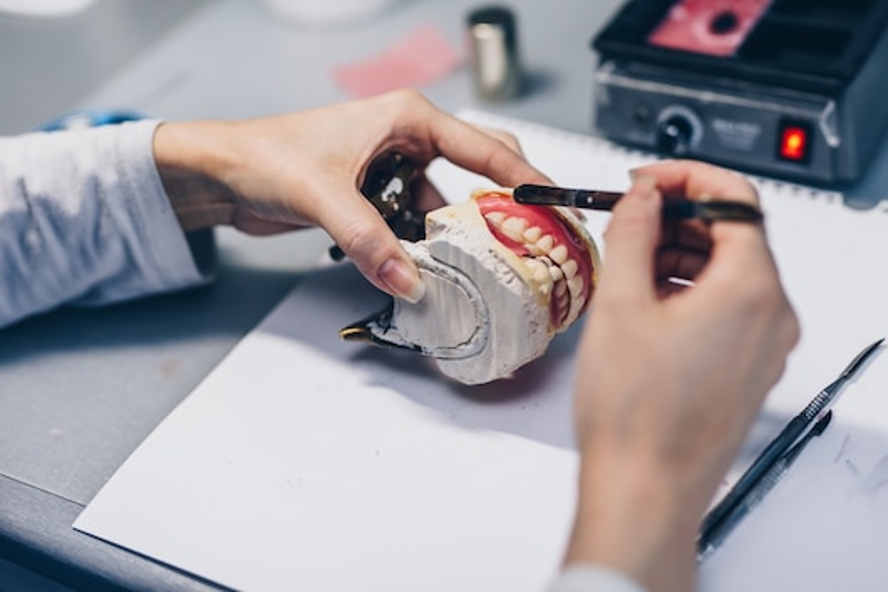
### In the real world, how wide is the denture model seen at x=491, y=287? A rough figure will do.
A grasp on the denture model seen at x=491, y=287 requires a jaw opening of about 70 mm.

### How far should the jaws open to grab the metal cylinder seen at x=495, y=52? A rough figure will do.
The metal cylinder seen at x=495, y=52 is roughly 24 mm across.

### What is the distance between the camera and the denture model seen at x=491, y=287? A rough figure will do.
The denture model seen at x=491, y=287 appears at a camera distance of 689 mm.

### Measure the denture model seen at x=491, y=287 to the metal cylinder seen at x=495, y=52, straight line. A rough figure will do.
The estimated distance from the metal cylinder seen at x=495, y=52 to the denture model seen at x=491, y=287 is 236 mm.

### How far is the metal cylinder seen at x=495, y=52 from where the picture was taken? A rough figure will do.
The camera sees the metal cylinder seen at x=495, y=52 at a depth of 895 mm.

### What's the overall length of the metal cylinder seen at x=495, y=52? A rough figure will do.
End to end, the metal cylinder seen at x=495, y=52 spans about 49 mm.

